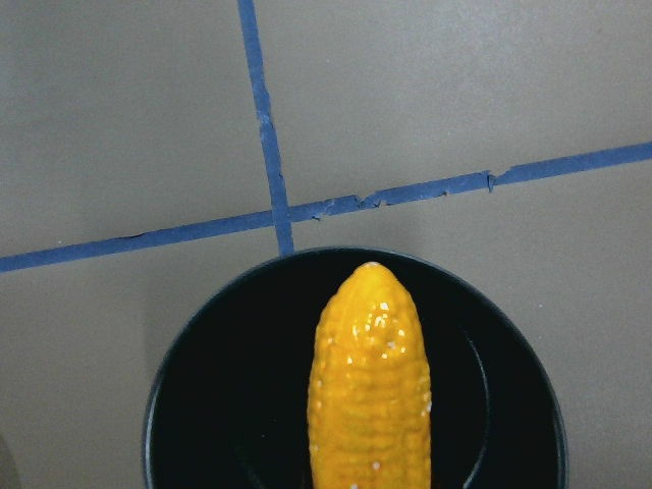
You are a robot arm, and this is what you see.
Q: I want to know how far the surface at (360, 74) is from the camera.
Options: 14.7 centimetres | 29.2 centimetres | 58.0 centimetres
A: 29.2 centimetres
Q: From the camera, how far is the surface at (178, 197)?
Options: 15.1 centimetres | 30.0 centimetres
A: 30.0 centimetres
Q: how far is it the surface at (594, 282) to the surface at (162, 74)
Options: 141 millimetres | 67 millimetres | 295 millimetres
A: 295 millimetres
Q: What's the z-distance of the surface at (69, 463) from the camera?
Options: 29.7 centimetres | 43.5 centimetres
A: 29.7 centimetres
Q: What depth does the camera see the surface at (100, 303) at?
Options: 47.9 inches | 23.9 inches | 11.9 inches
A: 11.9 inches
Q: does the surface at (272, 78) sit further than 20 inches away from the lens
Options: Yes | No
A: No
